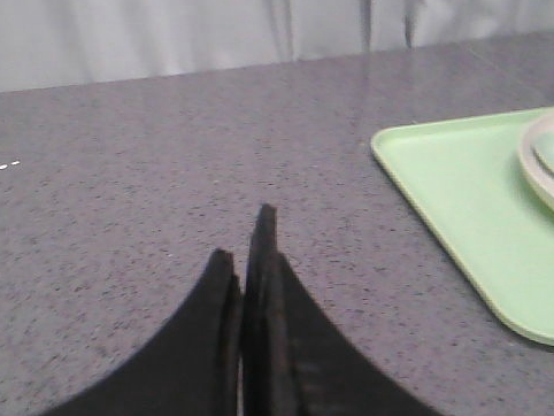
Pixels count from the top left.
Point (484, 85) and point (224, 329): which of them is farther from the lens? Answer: Point (484, 85)
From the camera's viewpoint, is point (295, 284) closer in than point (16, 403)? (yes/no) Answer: Yes
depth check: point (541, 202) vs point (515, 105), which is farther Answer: Point (515, 105)
